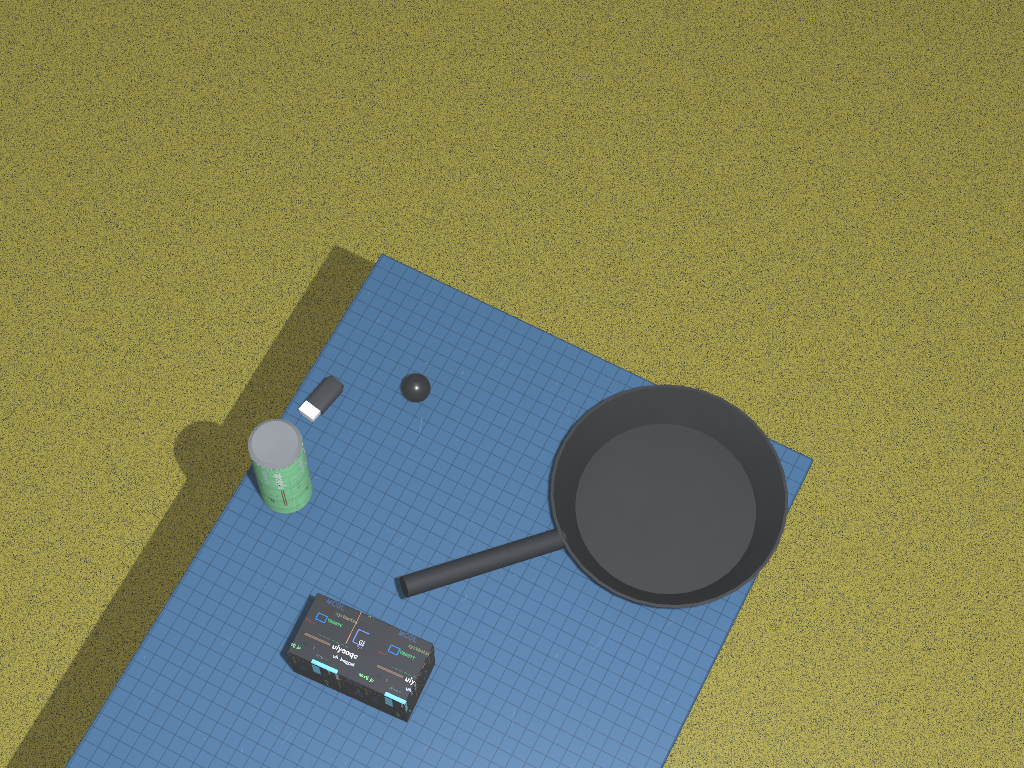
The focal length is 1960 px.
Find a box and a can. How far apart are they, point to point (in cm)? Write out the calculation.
Box: pixel (362, 657), depth ≈ 187.7 cm
Can: pixel (280, 465), depth ≈ 189.0 cm
Difference in the image plane ≈ 20.0 cm
Depth difference = 189.0 − 187.7 = 1.3 cm
Distance = √(difference in the image plane² + depth difference²) = √(20.0² + 1.3²) = 20.0 cm
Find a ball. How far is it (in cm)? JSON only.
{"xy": [416, 387], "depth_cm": 203.7}
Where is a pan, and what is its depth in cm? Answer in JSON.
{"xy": [654, 501], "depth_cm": 201.9}
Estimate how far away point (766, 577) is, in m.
2.82
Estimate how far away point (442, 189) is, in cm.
306.4
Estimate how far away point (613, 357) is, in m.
2.96
